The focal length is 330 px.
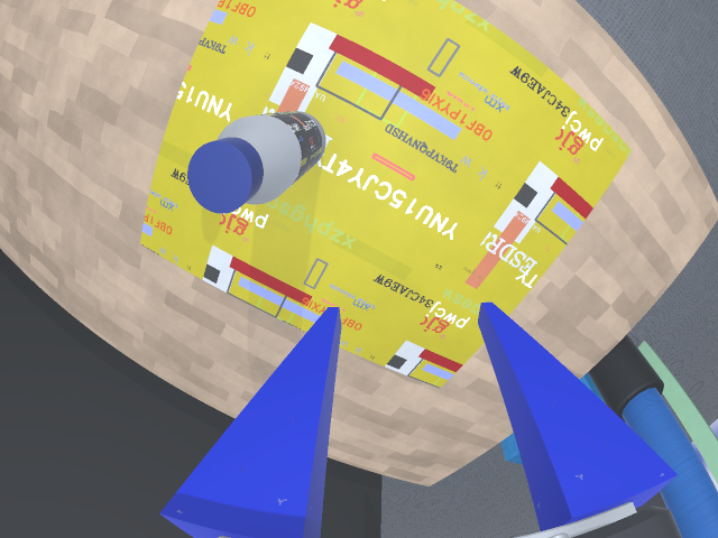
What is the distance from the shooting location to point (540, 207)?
23.4cm

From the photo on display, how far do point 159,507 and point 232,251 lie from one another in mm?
420

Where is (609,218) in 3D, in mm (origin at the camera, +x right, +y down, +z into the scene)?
(218, -45, 231)

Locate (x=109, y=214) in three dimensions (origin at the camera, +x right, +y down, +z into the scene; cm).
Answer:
(-25.1, -5.4, 26.7)

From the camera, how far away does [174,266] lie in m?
0.29

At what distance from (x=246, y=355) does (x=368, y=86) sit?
0.922 feet

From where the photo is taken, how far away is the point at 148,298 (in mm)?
310

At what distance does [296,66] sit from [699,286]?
2.16 m

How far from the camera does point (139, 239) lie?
0.909 feet

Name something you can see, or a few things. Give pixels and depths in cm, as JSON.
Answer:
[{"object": "bottle", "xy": [255, 159], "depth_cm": 12.4}]

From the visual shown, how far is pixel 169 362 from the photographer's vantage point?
1.162 feet

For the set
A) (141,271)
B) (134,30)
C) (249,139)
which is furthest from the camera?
(141,271)

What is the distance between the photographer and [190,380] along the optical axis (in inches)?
14.39

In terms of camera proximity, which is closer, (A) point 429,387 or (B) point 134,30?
(B) point 134,30

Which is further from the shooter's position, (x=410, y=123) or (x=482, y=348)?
(x=482, y=348)

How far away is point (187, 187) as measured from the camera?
25.0cm

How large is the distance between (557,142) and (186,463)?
2.089ft

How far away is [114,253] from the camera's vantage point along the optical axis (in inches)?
11.33
